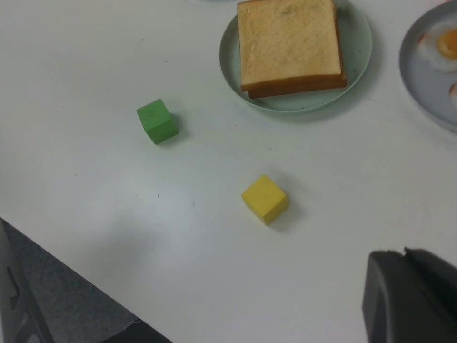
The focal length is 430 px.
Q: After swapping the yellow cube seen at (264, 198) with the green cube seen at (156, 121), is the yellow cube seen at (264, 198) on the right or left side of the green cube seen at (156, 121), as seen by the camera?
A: Left
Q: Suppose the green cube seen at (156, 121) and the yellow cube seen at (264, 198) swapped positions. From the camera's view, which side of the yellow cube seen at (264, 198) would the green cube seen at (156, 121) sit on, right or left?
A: Right
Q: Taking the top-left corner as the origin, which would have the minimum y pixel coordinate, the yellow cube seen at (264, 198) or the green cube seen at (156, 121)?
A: The green cube
